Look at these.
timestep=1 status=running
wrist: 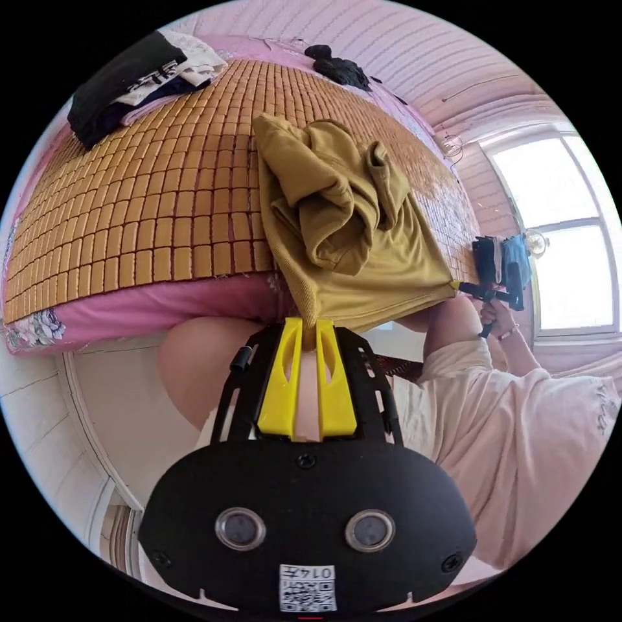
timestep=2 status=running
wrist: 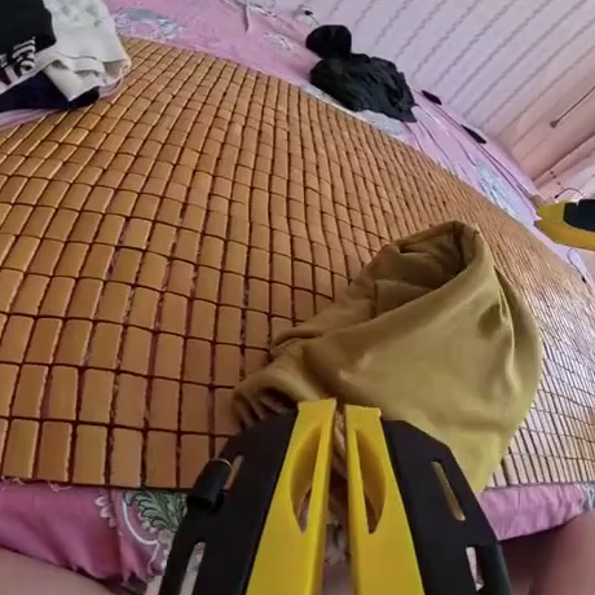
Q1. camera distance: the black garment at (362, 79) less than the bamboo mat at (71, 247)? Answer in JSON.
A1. {"estimate": false}

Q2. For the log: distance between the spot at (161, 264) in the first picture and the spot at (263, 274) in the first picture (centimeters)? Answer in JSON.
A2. {"estimate_cm": 13.3}

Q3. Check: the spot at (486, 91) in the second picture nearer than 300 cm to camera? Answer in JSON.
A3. {"estimate": true}

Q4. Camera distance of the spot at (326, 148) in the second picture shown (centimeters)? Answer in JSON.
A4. {"estimate_cm": 68.6}

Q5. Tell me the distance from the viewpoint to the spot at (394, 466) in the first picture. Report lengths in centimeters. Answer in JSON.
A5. {"estimate_cm": 4.3}

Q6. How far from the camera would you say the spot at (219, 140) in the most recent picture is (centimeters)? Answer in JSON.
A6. {"estimate_cm": 53.6}

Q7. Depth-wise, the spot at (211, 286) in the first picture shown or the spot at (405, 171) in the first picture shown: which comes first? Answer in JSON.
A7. {"estimate": "spot at (211, 286) in the first picture shown"}

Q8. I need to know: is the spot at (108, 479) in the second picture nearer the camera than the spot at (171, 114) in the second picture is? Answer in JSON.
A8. {"estimate": true}

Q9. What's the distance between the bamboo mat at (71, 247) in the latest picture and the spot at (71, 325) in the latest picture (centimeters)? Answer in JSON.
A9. {"estimate_cm": 8.9}

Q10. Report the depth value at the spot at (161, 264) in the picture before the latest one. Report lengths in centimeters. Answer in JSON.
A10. {"estimate_cm": 17.0}

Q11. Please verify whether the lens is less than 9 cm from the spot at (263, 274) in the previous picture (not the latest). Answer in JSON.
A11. {"estimate": false}

